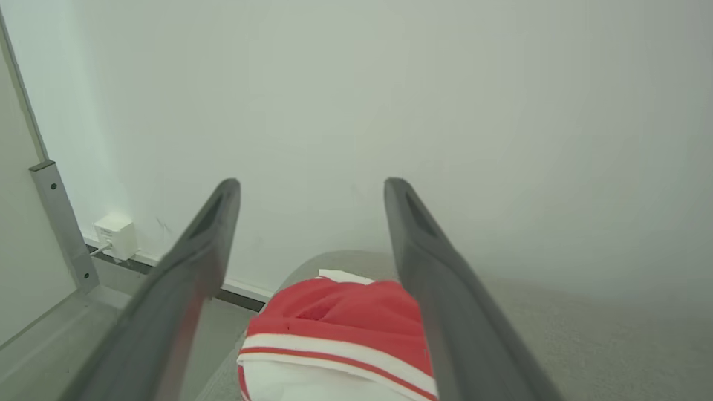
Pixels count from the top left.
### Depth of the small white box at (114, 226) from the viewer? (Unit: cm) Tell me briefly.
Approximately 85 cm.

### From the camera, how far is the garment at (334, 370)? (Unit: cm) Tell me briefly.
21 cm.

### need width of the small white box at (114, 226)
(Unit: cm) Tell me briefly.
Around 9 cm, I'd say.

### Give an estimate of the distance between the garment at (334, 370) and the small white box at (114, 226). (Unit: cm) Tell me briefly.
Just about 80 cm.

